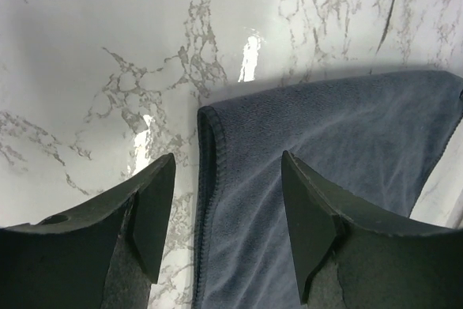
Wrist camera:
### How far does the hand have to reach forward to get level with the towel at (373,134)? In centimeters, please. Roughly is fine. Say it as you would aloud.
eight centimetres

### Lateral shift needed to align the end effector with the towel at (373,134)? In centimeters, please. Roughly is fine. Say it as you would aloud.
right by twelve centimetres

